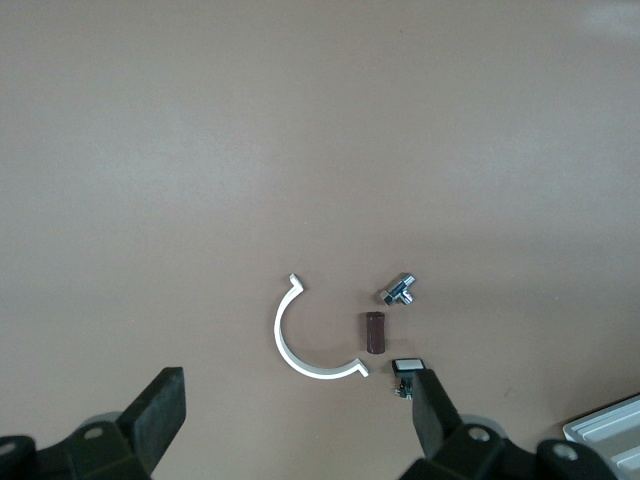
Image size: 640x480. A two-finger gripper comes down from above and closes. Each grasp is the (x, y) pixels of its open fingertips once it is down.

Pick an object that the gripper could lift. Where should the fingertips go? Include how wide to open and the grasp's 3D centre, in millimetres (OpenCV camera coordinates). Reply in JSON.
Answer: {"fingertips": [[361, 331], [388, 330]], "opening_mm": 45, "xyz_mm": [83, 139, 621]}

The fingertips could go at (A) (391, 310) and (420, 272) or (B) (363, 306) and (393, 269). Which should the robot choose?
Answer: A

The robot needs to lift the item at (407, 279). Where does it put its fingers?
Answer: [[390, 278], [409, 306]]

